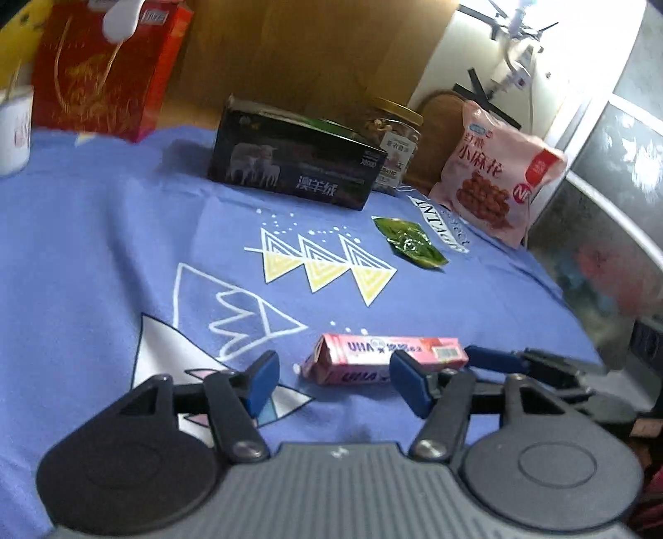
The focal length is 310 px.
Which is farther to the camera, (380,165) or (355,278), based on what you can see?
(380,165)

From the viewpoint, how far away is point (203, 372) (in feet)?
0.49

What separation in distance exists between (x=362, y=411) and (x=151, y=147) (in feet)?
1.22

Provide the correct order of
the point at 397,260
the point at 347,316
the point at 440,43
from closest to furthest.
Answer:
the point at 347,316, the point at 397,260, the point at 440,43

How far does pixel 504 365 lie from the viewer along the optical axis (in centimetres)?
22.3

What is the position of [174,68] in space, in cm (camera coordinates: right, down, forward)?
(-25.8, -34.3, 34.9)

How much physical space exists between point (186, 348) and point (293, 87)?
46.0cm

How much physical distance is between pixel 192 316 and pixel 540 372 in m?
0.27

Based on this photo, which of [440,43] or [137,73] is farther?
[440,43]

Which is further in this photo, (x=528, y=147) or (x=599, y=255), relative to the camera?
(x=599, y=255)

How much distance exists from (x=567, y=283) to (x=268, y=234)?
28.91 inches

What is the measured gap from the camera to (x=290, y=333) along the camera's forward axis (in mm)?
195

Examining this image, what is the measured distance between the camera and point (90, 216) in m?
0.18

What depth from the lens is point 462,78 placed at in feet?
1.57

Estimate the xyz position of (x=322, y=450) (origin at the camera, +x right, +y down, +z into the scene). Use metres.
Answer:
(-0.003, 0.036, 0.060)

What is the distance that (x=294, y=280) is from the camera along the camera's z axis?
23.6 centimetres

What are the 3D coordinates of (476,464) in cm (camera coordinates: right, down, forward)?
(2.9, 3.7, 5.2)

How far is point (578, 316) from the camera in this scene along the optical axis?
594 mm

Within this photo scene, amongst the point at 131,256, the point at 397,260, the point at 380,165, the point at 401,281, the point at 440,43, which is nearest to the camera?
the point at 131,256

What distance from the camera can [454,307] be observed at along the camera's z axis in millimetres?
305

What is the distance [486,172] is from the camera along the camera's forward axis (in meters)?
0.51

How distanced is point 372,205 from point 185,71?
1.227 feet

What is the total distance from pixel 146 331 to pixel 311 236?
0.18 m
